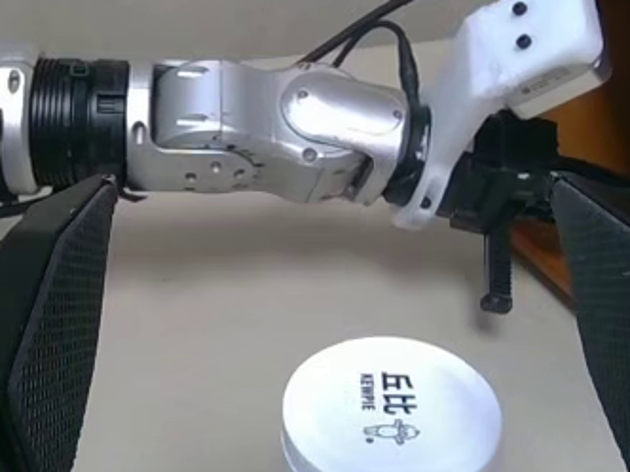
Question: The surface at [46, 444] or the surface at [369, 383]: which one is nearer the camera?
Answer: surface at [46, 444]

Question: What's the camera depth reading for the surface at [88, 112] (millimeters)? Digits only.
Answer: 298

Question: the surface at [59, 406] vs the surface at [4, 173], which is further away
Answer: surface at [4, 173]

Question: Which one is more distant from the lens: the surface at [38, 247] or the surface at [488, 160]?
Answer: surface at [488, 160]

